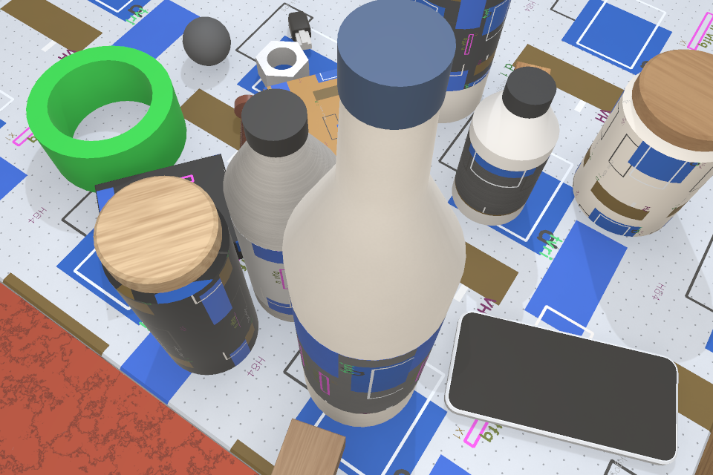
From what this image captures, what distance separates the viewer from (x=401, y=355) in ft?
0.908

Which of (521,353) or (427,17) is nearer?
(427,17)

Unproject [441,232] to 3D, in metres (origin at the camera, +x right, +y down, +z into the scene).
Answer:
(0.031, -0.002, 0.230)

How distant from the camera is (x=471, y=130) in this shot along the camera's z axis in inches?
16.46

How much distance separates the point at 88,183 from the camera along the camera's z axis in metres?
0.474

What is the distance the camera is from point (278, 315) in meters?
0.436

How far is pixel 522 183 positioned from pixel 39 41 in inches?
17.06

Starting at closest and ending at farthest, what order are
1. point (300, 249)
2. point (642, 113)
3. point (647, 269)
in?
point (300, 249) → point (642, 113) → point (647, 269)

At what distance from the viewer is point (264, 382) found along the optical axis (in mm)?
420

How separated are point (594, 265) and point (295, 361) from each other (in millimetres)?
230

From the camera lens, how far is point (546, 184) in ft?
1.634

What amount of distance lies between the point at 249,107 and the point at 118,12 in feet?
1.178

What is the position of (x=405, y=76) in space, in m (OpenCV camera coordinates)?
(0.012, -0.039, 0.154)

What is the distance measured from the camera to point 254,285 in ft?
1.361

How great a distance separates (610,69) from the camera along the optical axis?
0.555 metres

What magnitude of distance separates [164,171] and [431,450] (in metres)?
0.271

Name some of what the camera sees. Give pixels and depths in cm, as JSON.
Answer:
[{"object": "nut", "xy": [279, 57], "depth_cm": 54.1}, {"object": "plug", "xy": [300, 29], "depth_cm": 55.0}]

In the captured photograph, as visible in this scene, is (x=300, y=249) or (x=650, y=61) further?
(x=650, y=61)
